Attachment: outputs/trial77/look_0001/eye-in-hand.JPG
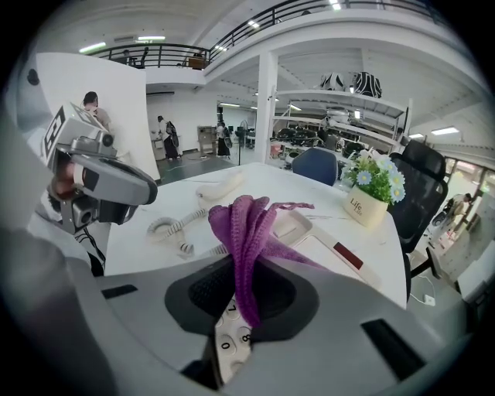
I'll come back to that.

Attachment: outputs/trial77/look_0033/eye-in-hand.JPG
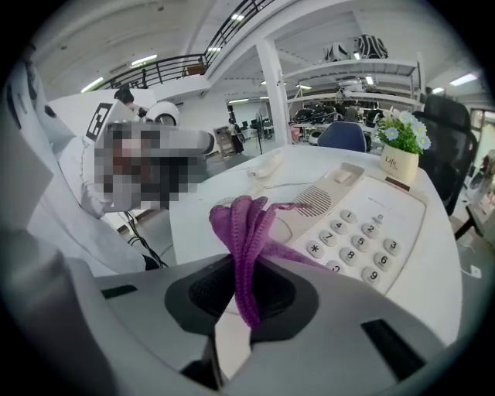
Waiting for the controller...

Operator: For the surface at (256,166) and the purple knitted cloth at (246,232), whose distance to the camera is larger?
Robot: The surface at (256,166) lies farther out.
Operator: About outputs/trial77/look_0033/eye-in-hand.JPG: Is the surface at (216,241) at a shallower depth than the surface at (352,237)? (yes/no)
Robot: No.
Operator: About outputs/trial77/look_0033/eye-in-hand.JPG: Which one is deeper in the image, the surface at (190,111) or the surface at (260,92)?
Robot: The surface at (260,92), by depth.
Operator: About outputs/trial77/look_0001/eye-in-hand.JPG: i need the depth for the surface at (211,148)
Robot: Depth: 193.5 inches.
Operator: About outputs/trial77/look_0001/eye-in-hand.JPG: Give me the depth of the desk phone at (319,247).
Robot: 4.6 inches, roughly.
